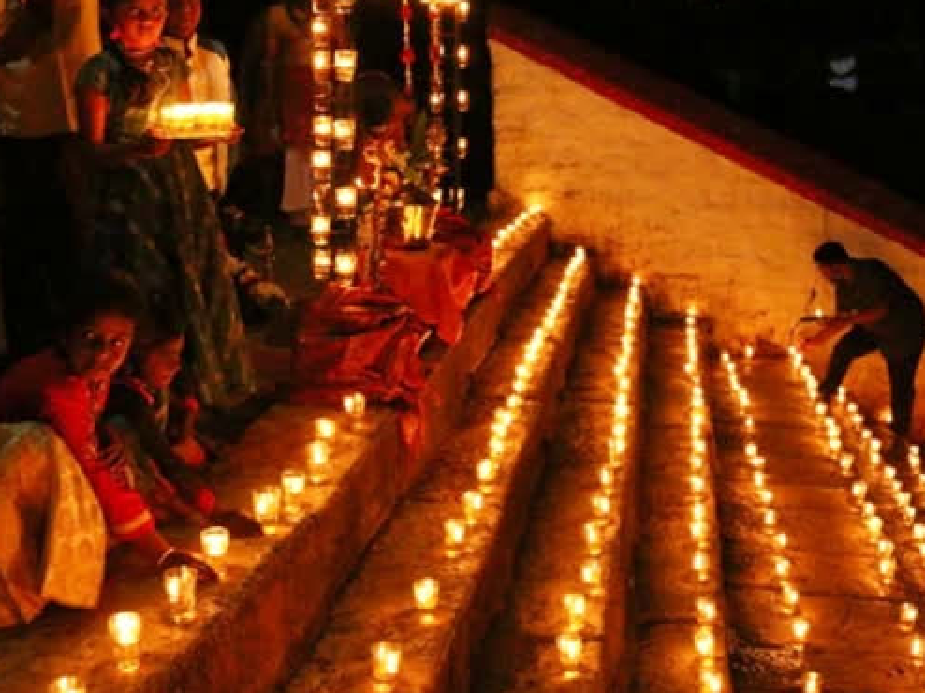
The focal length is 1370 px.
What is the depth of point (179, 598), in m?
3.076
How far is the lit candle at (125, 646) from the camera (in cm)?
288.1
